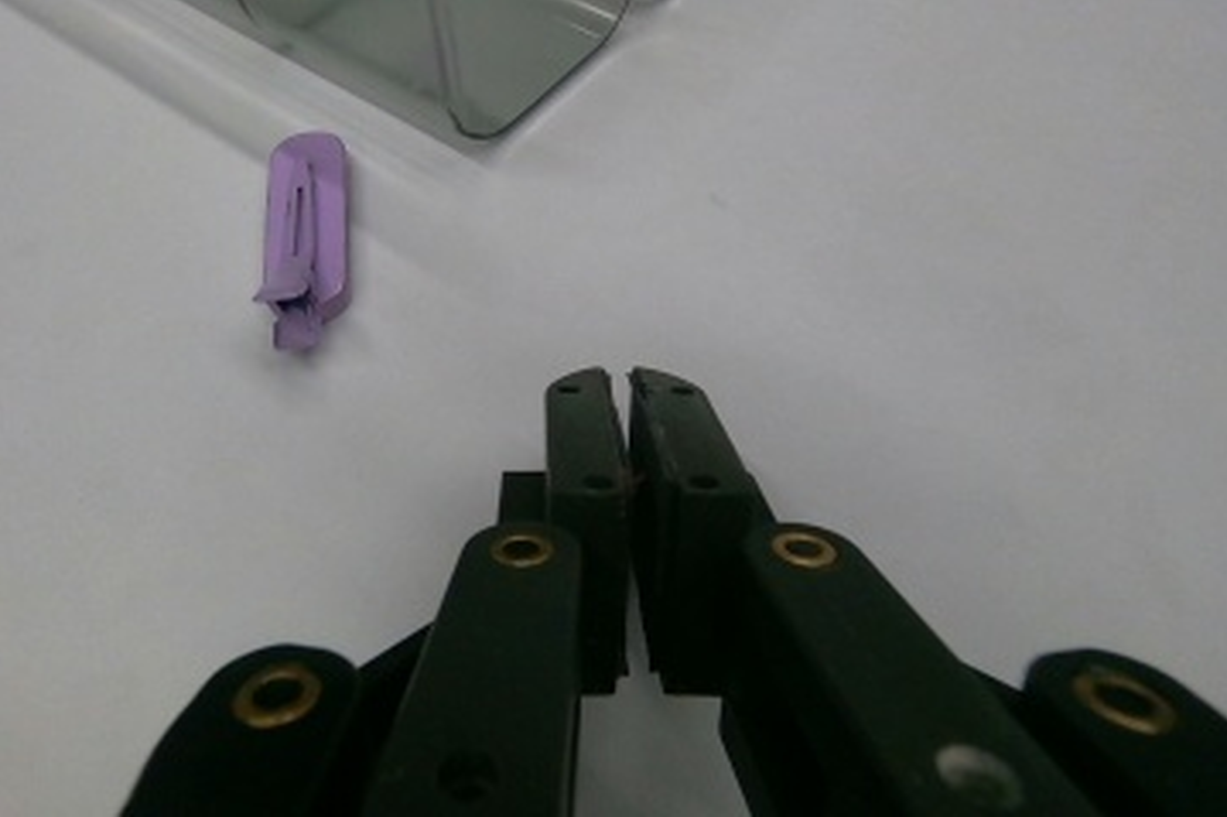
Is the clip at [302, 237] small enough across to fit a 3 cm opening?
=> yep
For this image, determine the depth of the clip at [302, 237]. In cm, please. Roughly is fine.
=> 14
